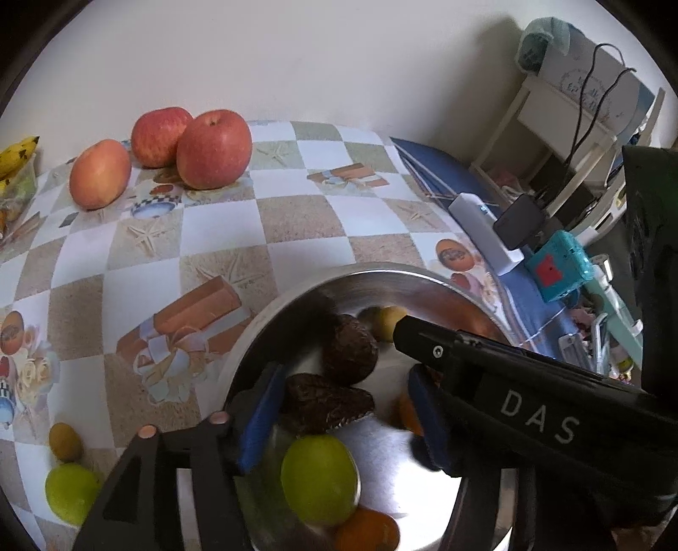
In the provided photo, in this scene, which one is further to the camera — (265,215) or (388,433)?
(265,215)

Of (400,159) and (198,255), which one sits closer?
(198,255)

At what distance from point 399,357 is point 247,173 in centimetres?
23.1

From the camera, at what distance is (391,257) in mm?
219

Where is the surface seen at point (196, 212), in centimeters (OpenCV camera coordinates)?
(-12.5, -7.2, 18.7)

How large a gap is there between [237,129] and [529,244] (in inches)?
18.35

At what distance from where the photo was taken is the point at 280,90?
0.27 metres

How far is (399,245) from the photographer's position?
0.747 ft

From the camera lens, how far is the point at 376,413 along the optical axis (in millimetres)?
155

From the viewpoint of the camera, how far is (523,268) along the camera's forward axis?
309 mm

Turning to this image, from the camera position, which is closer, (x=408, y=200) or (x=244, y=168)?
(x=244, y=168)

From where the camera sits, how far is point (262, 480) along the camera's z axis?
4.32 inches

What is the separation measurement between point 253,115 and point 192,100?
0.10 metres

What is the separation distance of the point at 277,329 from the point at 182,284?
79 mm

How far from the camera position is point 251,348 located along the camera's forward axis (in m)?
0.12

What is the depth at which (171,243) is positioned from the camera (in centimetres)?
16.4

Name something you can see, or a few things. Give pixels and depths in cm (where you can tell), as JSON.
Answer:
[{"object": "green fruit", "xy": [318, 479], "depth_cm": 9.7}, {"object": "steel bowl", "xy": [457, 292], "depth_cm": 18.9}, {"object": "small brown fruit", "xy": [64, 443]}]

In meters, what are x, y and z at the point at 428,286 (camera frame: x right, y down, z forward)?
(0.063, -0.009, 0.187)
